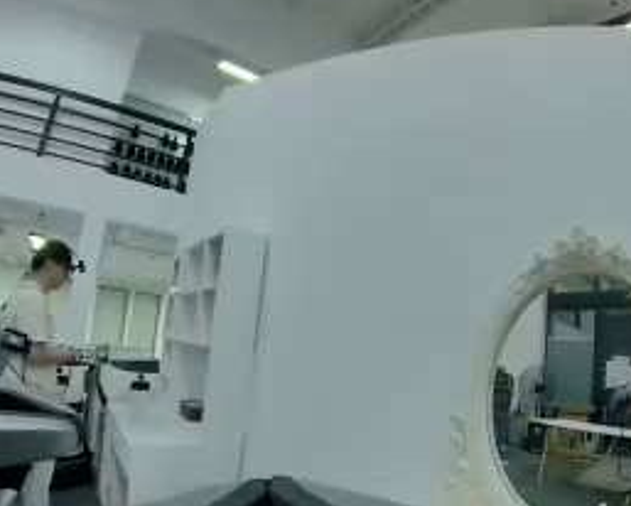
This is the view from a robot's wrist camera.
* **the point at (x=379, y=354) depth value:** 122 cm
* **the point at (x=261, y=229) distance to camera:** 217 cm
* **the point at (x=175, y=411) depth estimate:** 220 cm
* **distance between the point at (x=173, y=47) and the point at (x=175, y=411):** 493 cm
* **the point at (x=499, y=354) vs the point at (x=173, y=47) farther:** The point at (x=173, y=47)
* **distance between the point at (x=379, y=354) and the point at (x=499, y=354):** 43 cm
